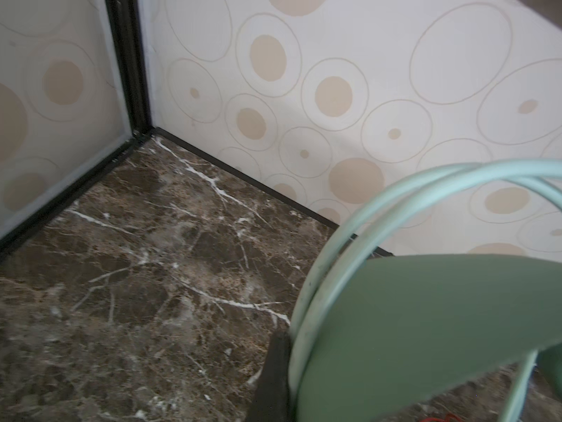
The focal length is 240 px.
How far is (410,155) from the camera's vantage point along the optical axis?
38.2cm

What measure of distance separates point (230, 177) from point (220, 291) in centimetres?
21.1

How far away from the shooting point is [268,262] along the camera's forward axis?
1.344 feet

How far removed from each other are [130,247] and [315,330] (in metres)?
0.364

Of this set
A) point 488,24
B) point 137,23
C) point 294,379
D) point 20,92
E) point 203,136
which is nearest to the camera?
point 294,379

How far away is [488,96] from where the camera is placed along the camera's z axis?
0.293 m

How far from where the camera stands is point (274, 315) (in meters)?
0.367

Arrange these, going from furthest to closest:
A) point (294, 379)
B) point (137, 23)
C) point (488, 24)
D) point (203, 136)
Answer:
point (203, 136), point (137, 23), point (488, 24), point (294, 379)

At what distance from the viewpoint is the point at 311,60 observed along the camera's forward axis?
0.337m

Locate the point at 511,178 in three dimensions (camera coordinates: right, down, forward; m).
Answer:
(0.070, -0.009, 0.068)

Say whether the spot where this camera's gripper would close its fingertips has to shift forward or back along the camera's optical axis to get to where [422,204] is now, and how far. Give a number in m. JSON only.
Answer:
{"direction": "back", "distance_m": 0.029}

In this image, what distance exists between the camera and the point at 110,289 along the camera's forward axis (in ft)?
1.056

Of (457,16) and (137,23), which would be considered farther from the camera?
(137,23)

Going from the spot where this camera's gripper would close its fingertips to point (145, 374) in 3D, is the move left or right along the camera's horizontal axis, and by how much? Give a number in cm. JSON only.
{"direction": "left", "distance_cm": 16.3}

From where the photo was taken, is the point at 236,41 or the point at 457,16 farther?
the point at 236,41

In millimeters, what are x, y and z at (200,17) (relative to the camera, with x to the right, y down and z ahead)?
(-116, -261, 348)

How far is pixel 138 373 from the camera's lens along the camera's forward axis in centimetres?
28.7

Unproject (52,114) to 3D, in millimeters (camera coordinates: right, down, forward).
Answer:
(-321, -128, 351)

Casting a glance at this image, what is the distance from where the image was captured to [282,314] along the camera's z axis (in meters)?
0.371

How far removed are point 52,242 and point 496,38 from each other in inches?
23.38

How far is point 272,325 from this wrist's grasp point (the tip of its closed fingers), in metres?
0.288

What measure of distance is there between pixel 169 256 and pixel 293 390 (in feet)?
1.133

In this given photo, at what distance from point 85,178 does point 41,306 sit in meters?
0.215

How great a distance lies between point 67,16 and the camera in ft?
1.035

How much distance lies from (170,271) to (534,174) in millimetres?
384

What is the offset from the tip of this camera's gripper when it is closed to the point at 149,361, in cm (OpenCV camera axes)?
(-16.2, 11.9, 20.1)

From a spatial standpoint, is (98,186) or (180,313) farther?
(98,186)
